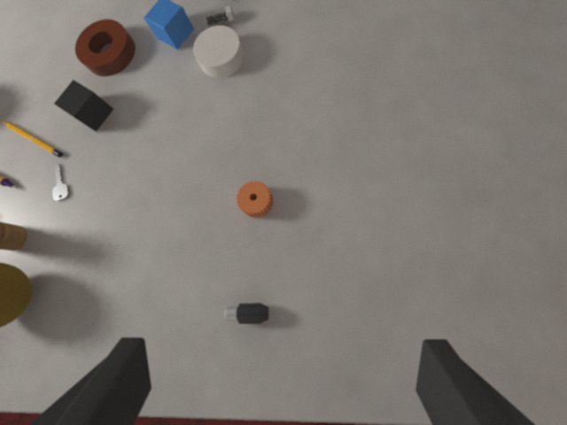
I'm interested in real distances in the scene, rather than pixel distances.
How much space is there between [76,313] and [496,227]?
1.416ft

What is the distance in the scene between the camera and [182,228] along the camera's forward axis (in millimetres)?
343

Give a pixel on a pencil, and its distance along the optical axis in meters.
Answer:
(34, 139), 0.389 meters

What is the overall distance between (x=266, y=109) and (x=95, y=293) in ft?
0.90

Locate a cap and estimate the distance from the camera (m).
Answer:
(218, 51), 0.365 m

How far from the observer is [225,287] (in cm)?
32.2

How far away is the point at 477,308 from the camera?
0.941 feet

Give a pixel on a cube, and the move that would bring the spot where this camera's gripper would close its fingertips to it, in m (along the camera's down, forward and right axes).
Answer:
[84,105], offset (-0.156, 0.279, -0.223)

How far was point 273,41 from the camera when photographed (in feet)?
1.26

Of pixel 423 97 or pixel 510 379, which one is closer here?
pixel 510 379

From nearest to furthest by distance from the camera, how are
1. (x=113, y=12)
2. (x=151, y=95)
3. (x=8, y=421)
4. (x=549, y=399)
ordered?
(x=549, y=399)
(x=151, y=95)
(x=113, y=12)
(x=8, y=421)

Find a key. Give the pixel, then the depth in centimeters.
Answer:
[60,186], 37.2 centimeters

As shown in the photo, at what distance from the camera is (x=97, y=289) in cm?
34.0

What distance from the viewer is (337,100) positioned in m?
0.35

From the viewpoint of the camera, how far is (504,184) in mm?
308

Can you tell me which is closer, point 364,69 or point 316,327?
point 316,327

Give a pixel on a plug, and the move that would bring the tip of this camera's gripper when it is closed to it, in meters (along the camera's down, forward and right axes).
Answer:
(247, 313), offset (0.057, 0.218, -0.033)

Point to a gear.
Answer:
(251, 195)

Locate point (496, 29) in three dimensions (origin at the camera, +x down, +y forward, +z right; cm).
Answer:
(-20.0, 34.7, 23.3)

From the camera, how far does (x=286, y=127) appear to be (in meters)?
0.35

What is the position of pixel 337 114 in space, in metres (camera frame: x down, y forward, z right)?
(-0.108, 0.349, 0.059)

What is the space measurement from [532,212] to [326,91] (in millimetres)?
238

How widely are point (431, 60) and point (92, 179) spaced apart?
407mm
